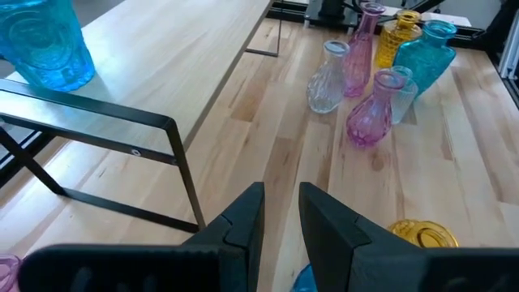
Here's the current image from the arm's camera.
Determine the vertical component, in the gripper camera image, of the teal vase near (424, 53)'s offset from the gripper's pointing line. [metres] A rough figure will do.
=> 0.06 m up
Distance from the jaw tips to the teal vase near (424, 53) along the approach axis, in metres? A rough figure will do.
=> 0.34 m
How far away is the pink vase near (368, 121) from the hand's fingertips, in metres? A rough figure will do.
=> 0.29 m
Is the teal vase near (424, 53) on the gripper's right or left side?
=> right
